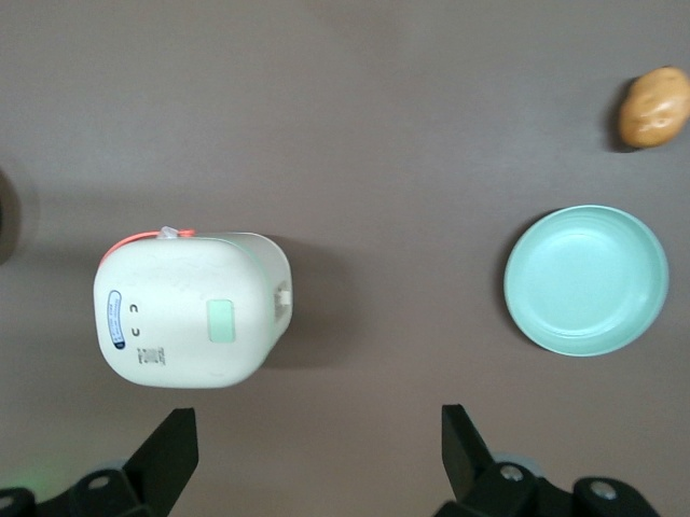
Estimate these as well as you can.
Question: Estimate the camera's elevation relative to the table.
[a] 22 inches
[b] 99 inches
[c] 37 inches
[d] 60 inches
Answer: [a] 22 inches

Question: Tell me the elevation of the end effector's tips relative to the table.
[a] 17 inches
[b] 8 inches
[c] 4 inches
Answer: [a] 17 inches

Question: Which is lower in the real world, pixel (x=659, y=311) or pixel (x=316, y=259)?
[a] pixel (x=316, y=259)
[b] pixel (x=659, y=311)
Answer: [a] pixel (x=316, y=259)

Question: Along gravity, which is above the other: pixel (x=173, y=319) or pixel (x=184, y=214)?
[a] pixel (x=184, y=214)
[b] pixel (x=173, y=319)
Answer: [b] pixel (x=173, y=319)

